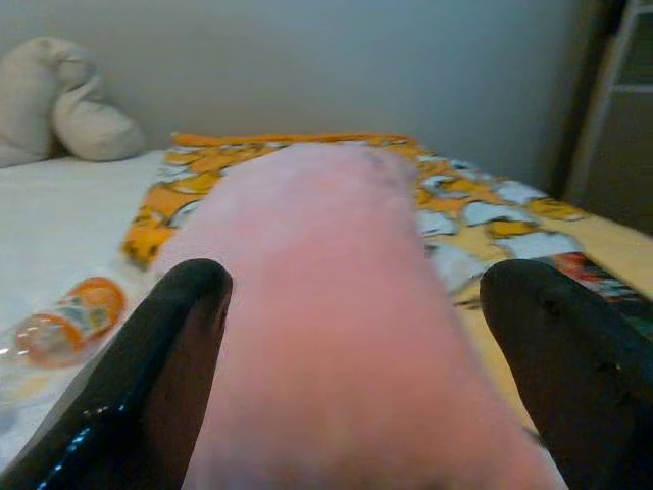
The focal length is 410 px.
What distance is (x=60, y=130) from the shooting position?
106.2 cm

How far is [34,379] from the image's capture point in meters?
0.360

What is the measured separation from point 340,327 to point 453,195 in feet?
2.251

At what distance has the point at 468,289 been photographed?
1.269ft

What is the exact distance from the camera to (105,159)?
42.50 inches

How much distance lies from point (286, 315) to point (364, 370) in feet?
0.161

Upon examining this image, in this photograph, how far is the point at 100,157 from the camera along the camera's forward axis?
107.5 centimetres

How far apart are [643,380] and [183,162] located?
108.0 cm

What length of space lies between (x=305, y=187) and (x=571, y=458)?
0.873 ft

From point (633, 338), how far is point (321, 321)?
15.6 centimetres

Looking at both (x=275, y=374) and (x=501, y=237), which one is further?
(x=501, y=237)

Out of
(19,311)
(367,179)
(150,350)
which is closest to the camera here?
(150,350)

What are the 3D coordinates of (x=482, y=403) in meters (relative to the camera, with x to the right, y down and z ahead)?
(0.074, 0.077, 0.194)

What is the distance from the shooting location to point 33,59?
3.285 ft

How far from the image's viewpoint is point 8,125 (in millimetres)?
1012

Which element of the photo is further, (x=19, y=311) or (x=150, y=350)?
(x=19, y=311)

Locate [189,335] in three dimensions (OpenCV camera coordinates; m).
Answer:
(-0.025, 0.017, 0.074)

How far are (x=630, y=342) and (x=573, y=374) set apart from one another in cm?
1.1

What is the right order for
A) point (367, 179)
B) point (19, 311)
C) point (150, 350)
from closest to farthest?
point (150, 350) → point (367, 179) → point (19, 311)

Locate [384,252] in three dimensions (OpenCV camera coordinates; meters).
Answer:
(0.035, 0.007, 0.252)

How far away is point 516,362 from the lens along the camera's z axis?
89 mm

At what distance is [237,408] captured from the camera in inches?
7.49

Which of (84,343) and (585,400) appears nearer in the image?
(585,400)
